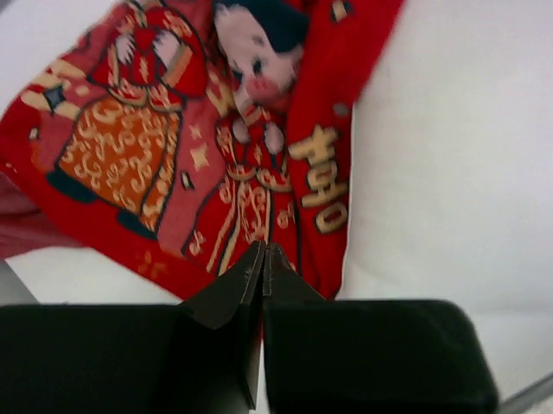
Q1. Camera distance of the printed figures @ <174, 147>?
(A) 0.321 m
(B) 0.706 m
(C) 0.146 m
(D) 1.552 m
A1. A

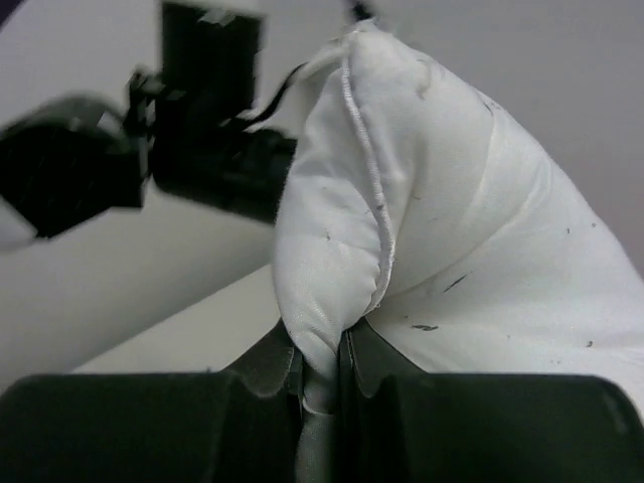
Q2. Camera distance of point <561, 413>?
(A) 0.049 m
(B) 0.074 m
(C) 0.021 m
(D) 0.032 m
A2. D

